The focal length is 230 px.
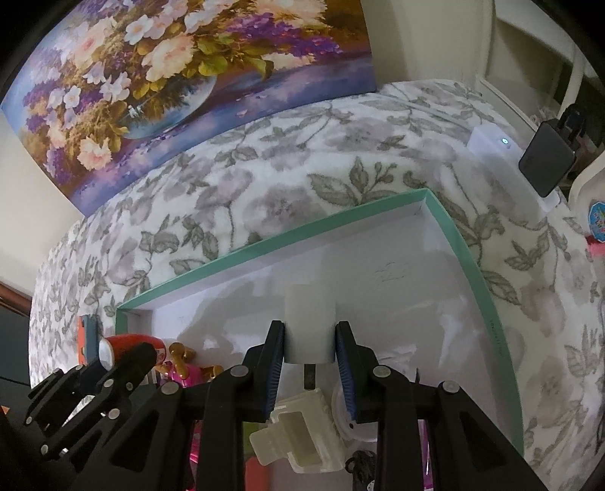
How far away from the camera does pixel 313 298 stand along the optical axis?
0.113 meters

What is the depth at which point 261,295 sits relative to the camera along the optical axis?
0.172 metres

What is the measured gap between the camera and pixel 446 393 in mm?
59

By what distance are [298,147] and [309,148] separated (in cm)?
1.3

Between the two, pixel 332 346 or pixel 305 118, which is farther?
pixel 305 118

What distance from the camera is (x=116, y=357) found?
9.5cm

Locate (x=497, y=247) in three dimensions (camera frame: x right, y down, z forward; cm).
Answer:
(16.0, -1.5, 14.6)

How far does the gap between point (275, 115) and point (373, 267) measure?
246mm

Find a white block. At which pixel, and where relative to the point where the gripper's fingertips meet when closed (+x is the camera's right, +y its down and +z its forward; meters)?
(309,325), offset (0.000, -0.008, -0.018)

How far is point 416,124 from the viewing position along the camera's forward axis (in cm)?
20.9

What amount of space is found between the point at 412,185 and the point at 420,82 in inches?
9.57

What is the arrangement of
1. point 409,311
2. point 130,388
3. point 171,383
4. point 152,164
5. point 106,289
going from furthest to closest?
point 152,164
point 106,289
point 409,311
point 130,388
point 171,383

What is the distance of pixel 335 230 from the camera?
0.165 metres

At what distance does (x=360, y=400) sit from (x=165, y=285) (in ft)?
0.558

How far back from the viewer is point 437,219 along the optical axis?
14.7 cm

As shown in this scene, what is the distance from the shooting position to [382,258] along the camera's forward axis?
16.3 cm

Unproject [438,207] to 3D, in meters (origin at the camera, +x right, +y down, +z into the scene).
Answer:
(0.092, -0.041, 0.140)

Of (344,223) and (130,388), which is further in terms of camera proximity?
(344,223)
